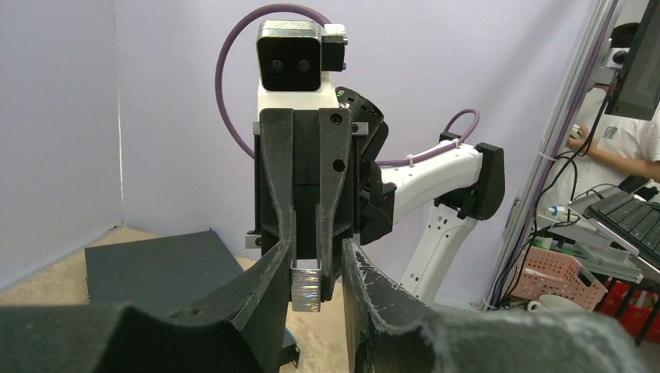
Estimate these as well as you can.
1. How far away from the viewer does the surface at 533,78 sit? Roughly is fine.
27 in.
2. How far back from the surface at 350,133 is the surface at 100,109 along the optical axis? Roughly is fine.
23 in.
3. From the camera, how far is the surface at 602,256? Roughly is fine.
47 in.
4. what is distance of the surface at 212,305 to the camera
Roughly is fine.
3 in.
5. Could you estimate how far the surface at 620,315 is from the camera? Roughly is fine.
77 in.
6. Give me the range from the camera to the surface at 350,196. Roughly is fine.
9 in.
7. What is the distance between the surface at 100,109 and the surface at 602,256, measured point to point? Roughly is fine.
64 in.
